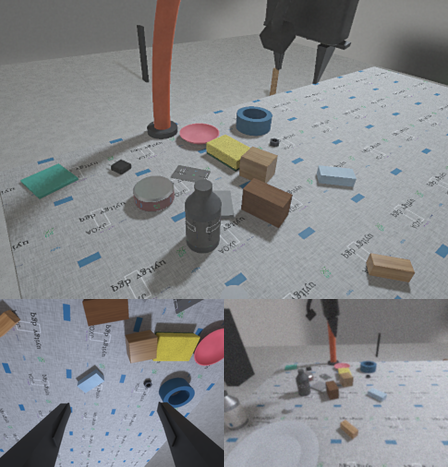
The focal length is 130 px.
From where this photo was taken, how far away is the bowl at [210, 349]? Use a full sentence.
The bowl at [210, 349] sits 40.1 cm from the camera.
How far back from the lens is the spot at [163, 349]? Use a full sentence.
The distance between the lens and the spot at [163, 349] is 35.4 cm.
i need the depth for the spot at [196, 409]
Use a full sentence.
In this image, the depth of the spot at [196, 409] is roughly 205.4 cm.
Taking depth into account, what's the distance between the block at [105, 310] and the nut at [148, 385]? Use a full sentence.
Going straight from the block at [105, 310] to the nut at [148, 385] covers 29.8 cm.
